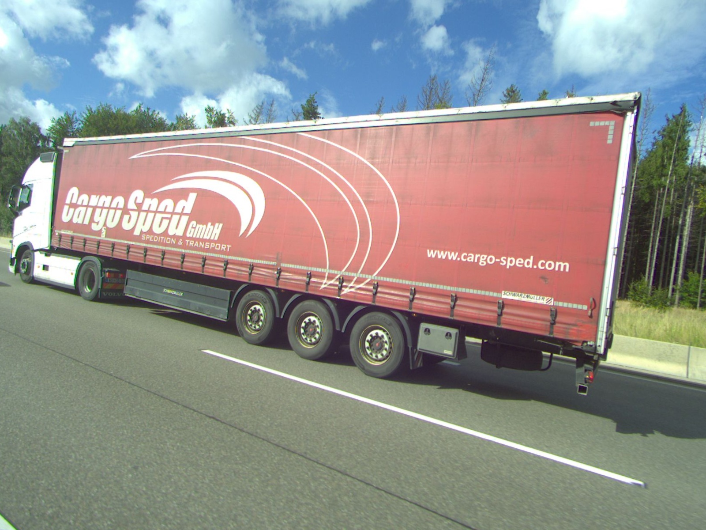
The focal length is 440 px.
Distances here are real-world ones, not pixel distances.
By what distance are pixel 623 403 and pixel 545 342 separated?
2638 millimetres

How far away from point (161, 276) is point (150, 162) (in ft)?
8.27

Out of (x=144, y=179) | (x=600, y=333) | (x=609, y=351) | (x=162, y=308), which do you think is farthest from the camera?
(x=162, y=308)

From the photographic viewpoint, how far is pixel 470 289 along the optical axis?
19.3 feet

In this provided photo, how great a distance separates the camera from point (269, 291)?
861cm

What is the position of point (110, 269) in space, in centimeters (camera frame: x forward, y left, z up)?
(1063, 583, -11)

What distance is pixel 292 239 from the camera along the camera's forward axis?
7632 mm

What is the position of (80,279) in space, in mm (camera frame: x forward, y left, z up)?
(11392, 7002, -361)

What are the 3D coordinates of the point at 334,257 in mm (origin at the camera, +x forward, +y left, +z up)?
(7146, 306, 111)

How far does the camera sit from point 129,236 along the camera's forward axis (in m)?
10.3

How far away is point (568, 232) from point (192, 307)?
278 inches

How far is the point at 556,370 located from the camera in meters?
6.44

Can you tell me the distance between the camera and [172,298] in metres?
9.33

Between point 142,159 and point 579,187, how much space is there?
9228 mm

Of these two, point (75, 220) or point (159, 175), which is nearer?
point (159, 175)

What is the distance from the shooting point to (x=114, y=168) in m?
10.8

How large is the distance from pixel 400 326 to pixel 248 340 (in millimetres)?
3220

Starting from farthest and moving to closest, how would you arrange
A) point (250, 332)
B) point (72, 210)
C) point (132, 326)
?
point (72, 210)
point (250, 332)
point (132, 326)

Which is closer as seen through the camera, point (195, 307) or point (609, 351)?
point (609, 351)

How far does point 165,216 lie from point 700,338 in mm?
15878

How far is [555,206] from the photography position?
541cm

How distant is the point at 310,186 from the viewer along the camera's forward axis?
7573 millimetres

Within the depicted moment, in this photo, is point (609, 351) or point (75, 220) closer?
point (609, 351)
